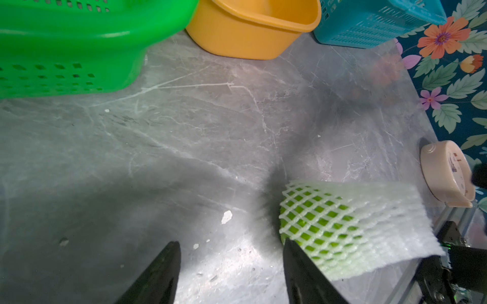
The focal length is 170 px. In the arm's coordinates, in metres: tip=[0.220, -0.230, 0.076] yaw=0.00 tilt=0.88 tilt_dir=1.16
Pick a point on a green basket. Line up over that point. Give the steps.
Green basket: at (73, 45)
Going straight down, the gripper lands at: (204, 235)
Offset right in the picture ≈ -0.080 m
Offset up in the picture ≈ 0.077 m
Picture right, in the arm's axes = (cos(yaw), sin(yaw)) = (cos(0.00), sin(0.00)) = (1.000, 0.000)
Picture up, in the arm's axes = (-sin(yaw), cos(yaw)) = (0.000, 1.000)
Move = offset right · picture right + offset up · picture up = -0.080 · (1.000, 0.000) + 0.077 · (0.000, 1.000) = (-0.080, 0.077) m
Target = tip + move = (0.220, -0.230) + (-0.080, 0.077) = (0.140, -0.153) m
Length of the move = √((-0.080)² + 0.077²) = 0.111 m
Lined up before the move (within 0.02 m)? 0.111 ≥ 0.02, so no
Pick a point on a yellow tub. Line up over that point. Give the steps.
Yellow tub: at (241, 29)
Going straight down, the gripper lands at: (204, 235)
Offset right in the picture ≈ 0.012 m
Offset up in the picture ≈ 0.174 m
Picture right, in the arm's axes = (cos(yaw), sin(yaw)) = (cos(0.00), sin(0.00)) = (1.000, 0.000)
Picture up, in the arm's axes = (-sin(yaw), cos(yaw)) = (0.000, 1.000)
Move = offset right · picture right + offset up · picture up = 0.012 · (1.000, 0.000) + 0.174 · (0.000, 1.000) = (0.012, 0.174) m
Target = tip + move = (0.220, -0.230) + (0.012, 0.174) = (0.232, -0.056) m
Length of the move = √(0.012² + 0.174²) = 0.174 m
Lined up before the move (within 0.02 m)? 0.174 ≥ 0.02, so no
